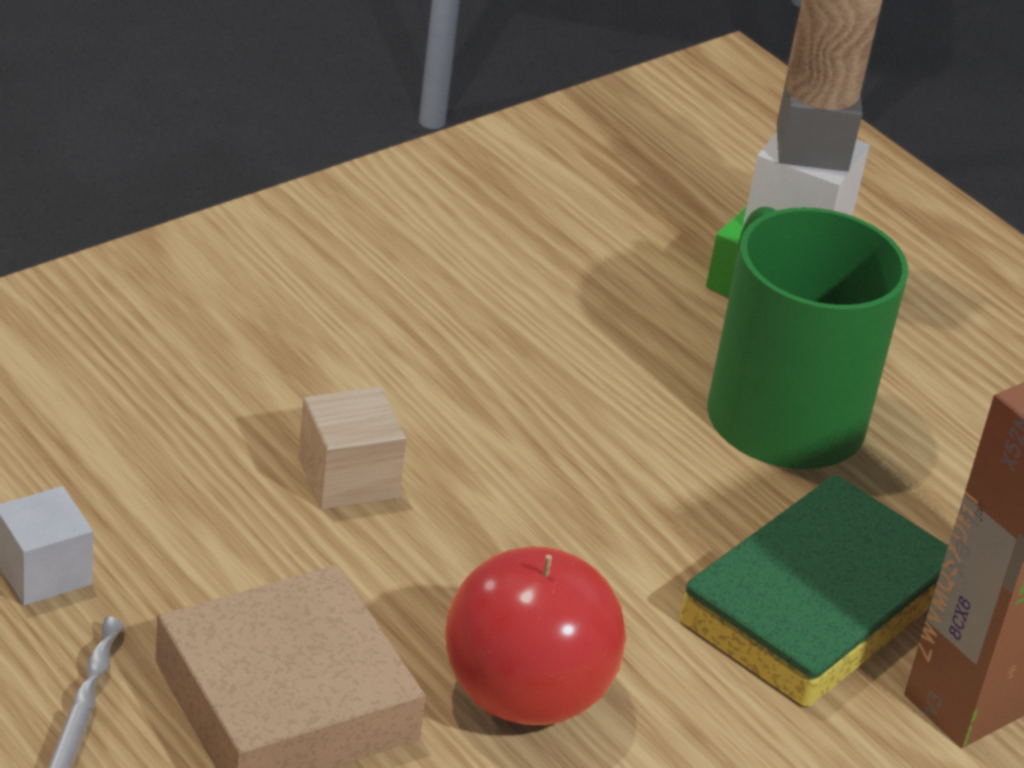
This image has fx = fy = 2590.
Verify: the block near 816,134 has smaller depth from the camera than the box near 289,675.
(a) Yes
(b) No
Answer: (b) No
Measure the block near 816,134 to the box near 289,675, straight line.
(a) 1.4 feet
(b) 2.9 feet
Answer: (a) 1.4 feet
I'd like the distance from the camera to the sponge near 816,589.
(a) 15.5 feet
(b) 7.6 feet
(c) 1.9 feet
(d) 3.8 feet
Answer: (d) 3.8 feet
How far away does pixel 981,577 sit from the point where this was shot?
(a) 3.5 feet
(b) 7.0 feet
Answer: (a) 3.5 feet
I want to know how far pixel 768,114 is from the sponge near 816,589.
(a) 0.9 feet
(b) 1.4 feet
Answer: (b) 1.4 feet
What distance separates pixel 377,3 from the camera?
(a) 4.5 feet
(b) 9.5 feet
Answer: (b) 9.5 feet
